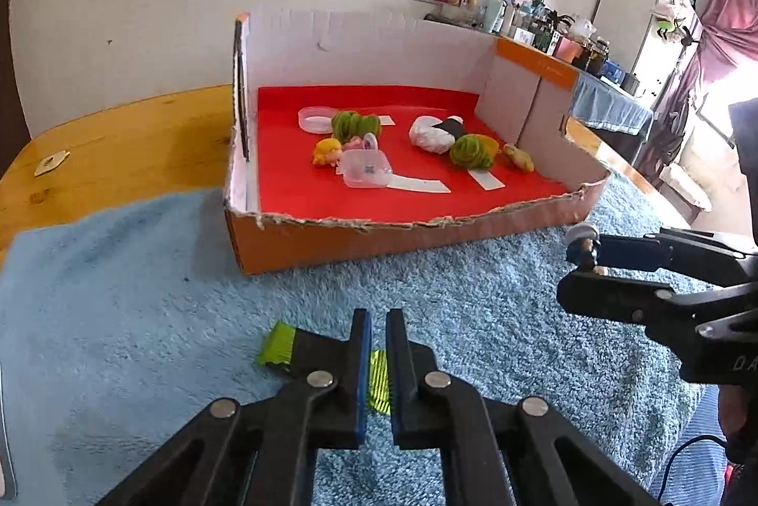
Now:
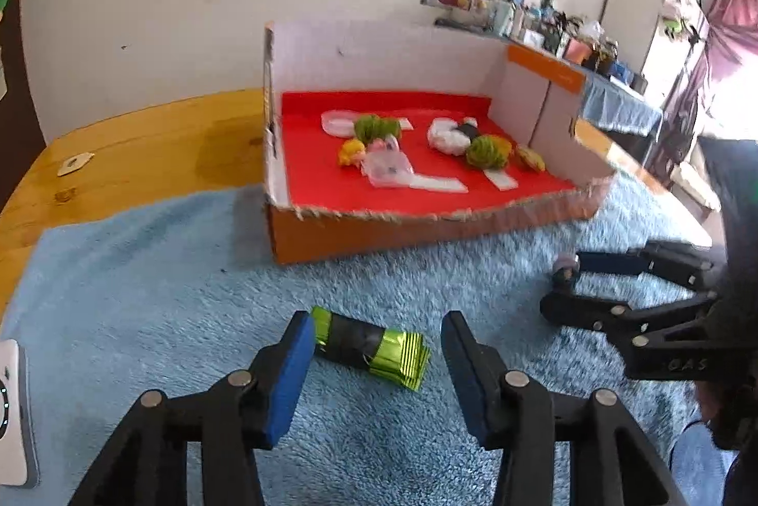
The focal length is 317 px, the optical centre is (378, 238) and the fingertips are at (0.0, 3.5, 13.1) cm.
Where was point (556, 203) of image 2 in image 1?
[545, 207]
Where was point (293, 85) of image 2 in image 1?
[270, 79]
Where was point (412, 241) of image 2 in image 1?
[388, 248]
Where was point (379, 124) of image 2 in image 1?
[357, 121]
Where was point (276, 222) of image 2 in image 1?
[236, 230]
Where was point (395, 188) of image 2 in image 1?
[372, 188]
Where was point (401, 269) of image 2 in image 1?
[376, 279]
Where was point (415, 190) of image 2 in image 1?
[393, 191]
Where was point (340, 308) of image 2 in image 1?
[307, 322]
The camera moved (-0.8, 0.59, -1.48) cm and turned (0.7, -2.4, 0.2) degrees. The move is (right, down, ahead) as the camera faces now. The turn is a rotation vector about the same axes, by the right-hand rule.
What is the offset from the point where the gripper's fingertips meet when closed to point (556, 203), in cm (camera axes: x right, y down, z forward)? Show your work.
In image 1: (545, 207)
Lens distortion: too large to triangulate
Depth by eye ≈ 19.0 cm
Right of the camera ≈ 12.1 cm
Down from the camera ≈ -2.4 cm
Offset = (right, down, depth) - fingertips = (12.1, -2.4, 19.0) - (0.0, 3.5, 13.1) = (12.1, -5.9, 5.9) cm
Would closing now pinch that exact spot? no
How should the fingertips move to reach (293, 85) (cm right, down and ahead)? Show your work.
In image 1: (270, 79)
Lens distortion: too large to triangulate
Depth by eye ≈ 28.6 cm
Right of the camera ≈ -8.5 cm
Down from the camera ≈ -15.4 cm
Offset = (right, down, depth) - fingertips = (-8.5, -15.4, 28.6) - (0.0, 3.5, 13.1) = (-8.5, -18.9, 15.5) cm
Would closing now pinch that exact spot? no
